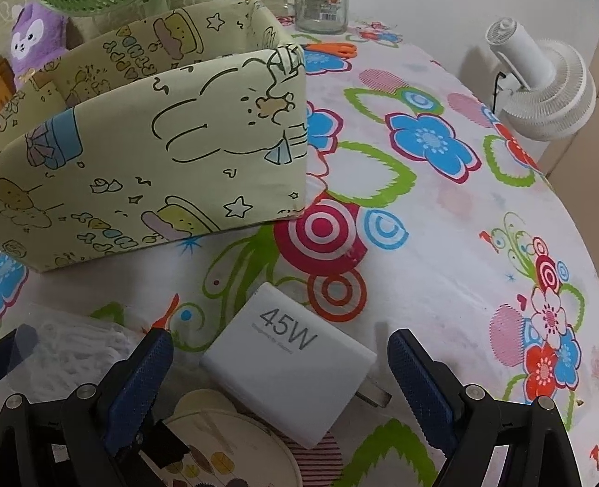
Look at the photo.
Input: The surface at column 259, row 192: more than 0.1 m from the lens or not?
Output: yes
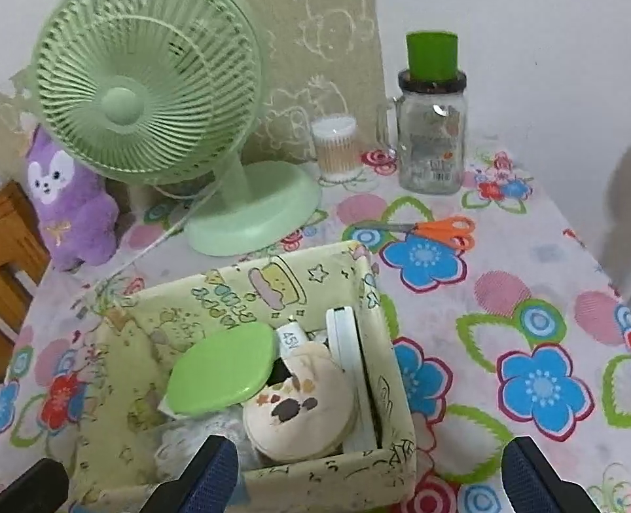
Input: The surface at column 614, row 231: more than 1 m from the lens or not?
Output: no
